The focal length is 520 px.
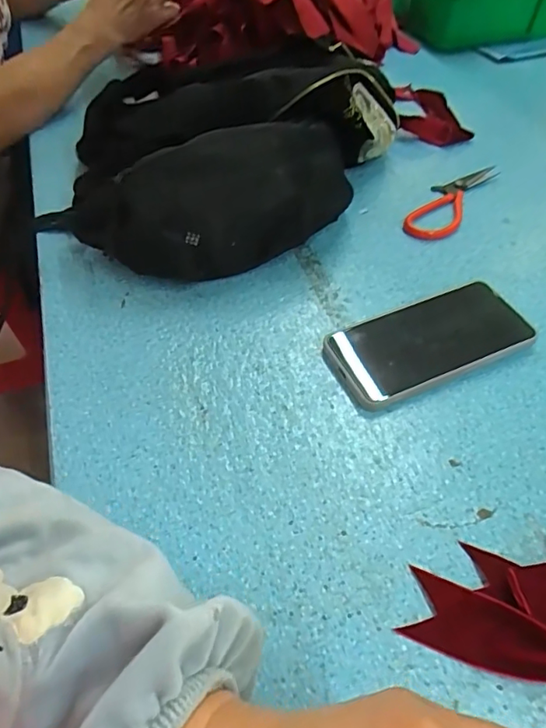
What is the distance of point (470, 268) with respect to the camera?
483mm

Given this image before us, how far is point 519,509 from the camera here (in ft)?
1.12

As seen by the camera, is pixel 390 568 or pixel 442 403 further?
pixel 442 403

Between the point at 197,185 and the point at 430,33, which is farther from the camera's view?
the point at 430,33

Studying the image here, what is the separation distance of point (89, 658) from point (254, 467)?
0.19 meters

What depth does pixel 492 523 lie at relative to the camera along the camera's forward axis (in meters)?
0.34

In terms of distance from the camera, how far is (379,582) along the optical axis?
0.31 metres

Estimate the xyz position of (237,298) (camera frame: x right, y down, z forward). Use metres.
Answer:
(-0.032, -0.059, 0.464)

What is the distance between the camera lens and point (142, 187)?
43.1 centimetres

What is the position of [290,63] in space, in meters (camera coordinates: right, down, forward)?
(0.018, -0.306, 0.527)

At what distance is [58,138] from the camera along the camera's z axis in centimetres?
62.8

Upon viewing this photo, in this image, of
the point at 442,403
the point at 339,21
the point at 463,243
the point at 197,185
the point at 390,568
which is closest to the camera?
the point at 390,568

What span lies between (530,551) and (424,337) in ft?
0.56

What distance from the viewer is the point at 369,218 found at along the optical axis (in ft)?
1.76

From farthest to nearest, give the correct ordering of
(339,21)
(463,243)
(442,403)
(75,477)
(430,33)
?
(430,33), (339,21), (463,243), (442,403), (75,477)

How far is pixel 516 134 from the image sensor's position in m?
0.64

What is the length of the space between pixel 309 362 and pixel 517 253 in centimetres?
24.5

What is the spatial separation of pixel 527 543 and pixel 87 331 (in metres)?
0.36

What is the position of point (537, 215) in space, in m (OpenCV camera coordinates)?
(0.273, -0.153, 0.535)

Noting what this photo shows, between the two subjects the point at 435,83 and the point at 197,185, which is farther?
the point at 435,83

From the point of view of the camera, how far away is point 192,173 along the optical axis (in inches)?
17.16

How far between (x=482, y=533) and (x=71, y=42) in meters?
0.67

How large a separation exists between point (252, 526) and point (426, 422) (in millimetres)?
149
